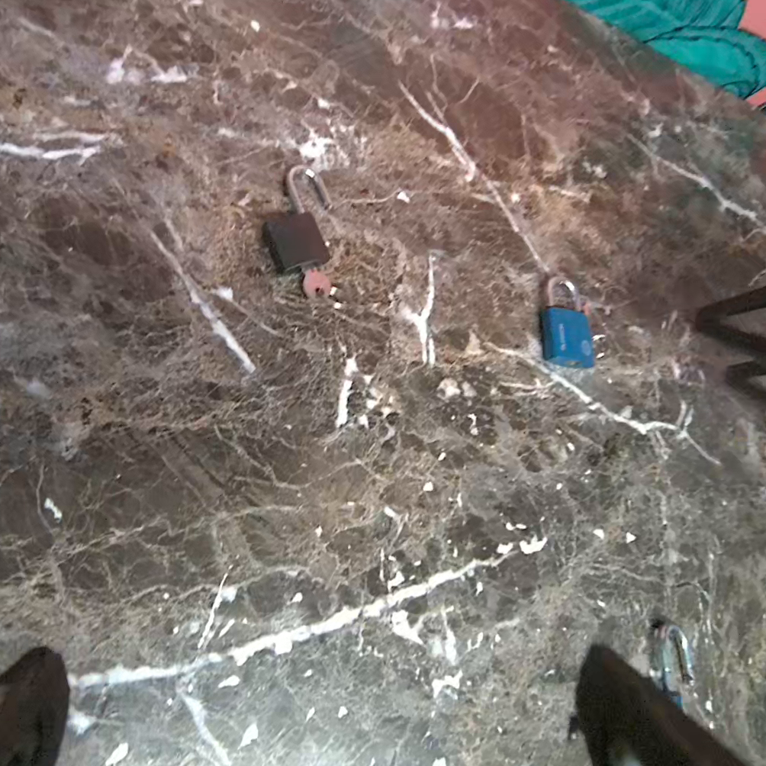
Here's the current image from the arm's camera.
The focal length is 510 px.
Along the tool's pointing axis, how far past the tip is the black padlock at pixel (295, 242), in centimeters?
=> 22.6 cm.
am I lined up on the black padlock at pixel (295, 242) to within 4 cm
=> Yes.
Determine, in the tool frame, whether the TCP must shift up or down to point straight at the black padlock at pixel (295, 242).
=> Up.
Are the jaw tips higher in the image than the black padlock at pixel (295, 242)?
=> No.
